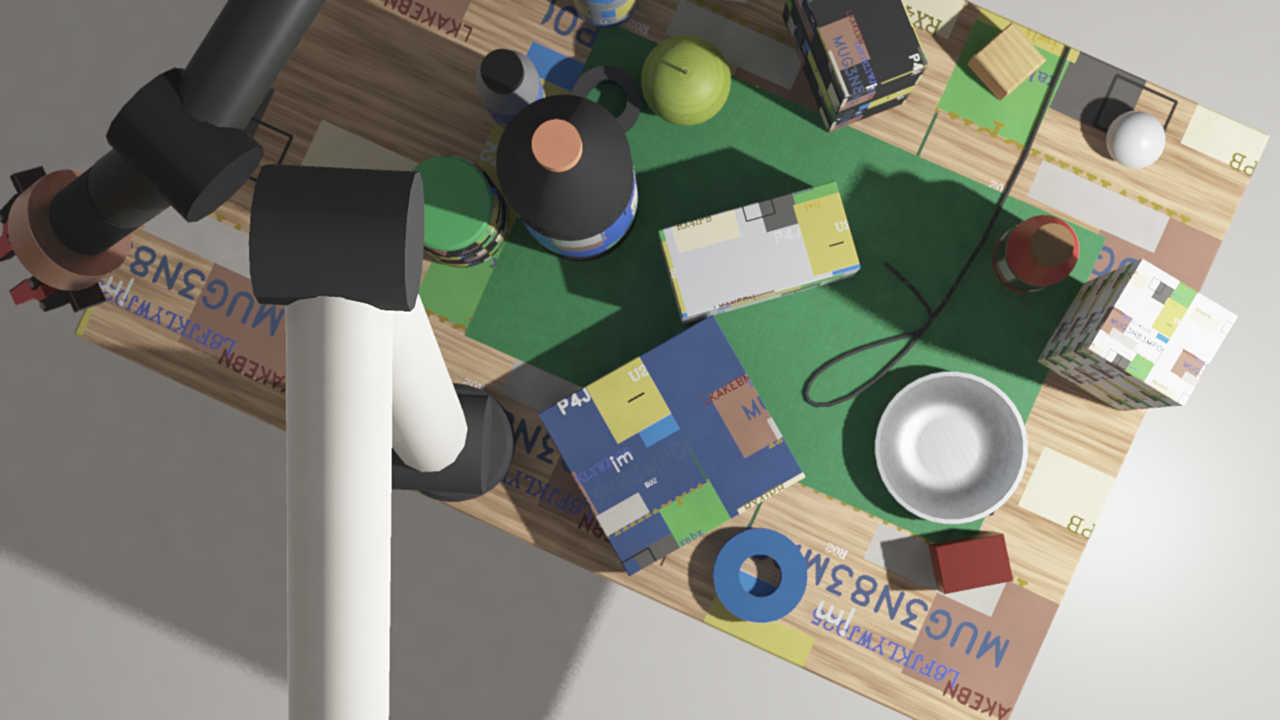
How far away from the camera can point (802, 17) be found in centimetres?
147.9

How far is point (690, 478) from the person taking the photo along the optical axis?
1.524m

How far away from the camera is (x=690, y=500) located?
152.3 centimetres

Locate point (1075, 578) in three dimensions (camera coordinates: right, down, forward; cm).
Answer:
(45.6, 22.9, 218.6)

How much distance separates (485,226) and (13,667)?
1.010 m

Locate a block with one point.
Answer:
(1006, 61)

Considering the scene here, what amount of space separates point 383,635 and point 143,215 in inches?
12.32

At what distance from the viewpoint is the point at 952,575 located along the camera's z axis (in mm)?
1524

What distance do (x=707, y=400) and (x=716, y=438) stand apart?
1.12 inches

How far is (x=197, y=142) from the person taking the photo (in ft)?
3.782

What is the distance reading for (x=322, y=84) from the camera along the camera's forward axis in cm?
159.4

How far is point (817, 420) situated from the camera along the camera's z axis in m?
1.576

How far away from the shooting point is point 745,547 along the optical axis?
5.098ft

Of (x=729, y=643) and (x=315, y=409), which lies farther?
(x=729, y=643)

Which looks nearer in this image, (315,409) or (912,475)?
(315,409)

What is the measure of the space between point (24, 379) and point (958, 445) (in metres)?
1.104

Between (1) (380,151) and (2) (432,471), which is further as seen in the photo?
(1) (380,151)

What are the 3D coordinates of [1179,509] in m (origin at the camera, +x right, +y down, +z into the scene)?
(0.565, 0.157, 2.187)
